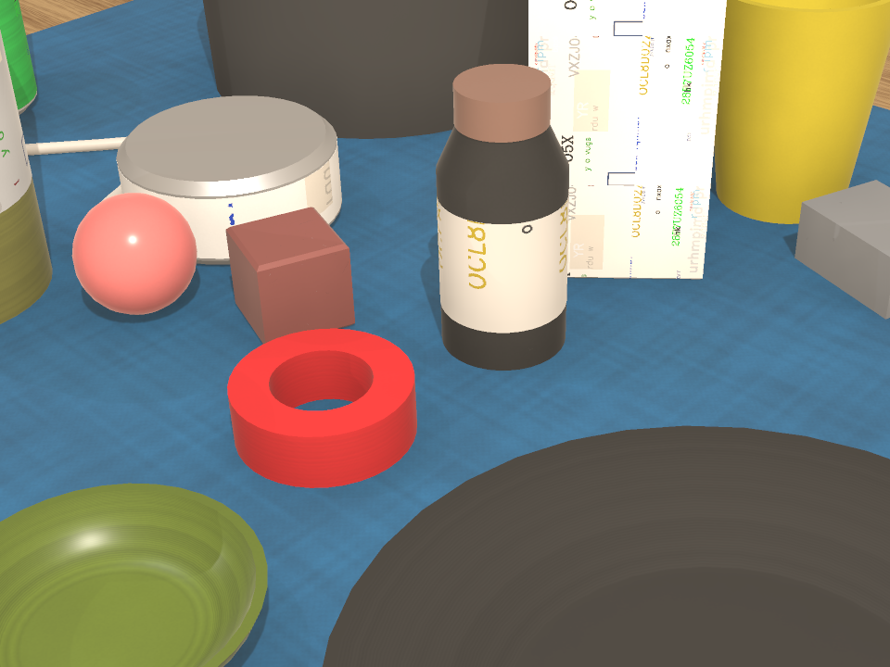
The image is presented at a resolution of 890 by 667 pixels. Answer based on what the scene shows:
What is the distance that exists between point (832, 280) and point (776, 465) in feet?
0.432

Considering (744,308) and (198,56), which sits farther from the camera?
(198,56)

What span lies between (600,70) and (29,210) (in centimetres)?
20.7

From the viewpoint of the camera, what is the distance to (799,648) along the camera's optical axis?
34.0cm

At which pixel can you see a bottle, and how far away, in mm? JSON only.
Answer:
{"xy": [502, 221], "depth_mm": 420}

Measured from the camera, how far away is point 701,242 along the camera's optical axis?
1.595 feet

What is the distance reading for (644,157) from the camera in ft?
1.540

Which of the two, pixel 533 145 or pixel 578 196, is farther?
pixel 578 196

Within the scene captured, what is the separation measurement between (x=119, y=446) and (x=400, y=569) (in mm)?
120

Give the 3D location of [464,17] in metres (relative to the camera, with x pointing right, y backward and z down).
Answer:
(0.008, -0.581, -0.135)

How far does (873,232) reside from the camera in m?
0.473

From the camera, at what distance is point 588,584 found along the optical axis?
0.359m

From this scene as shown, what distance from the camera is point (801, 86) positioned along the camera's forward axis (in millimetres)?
489

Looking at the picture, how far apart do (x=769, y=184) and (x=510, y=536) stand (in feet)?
0.714

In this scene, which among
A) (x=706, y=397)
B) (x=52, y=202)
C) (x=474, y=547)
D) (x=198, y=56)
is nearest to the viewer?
(x=474, y=547)

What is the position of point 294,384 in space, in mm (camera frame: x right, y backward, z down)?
(-48, -433, 16)

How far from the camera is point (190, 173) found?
1.644ft

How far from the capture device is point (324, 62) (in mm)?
585
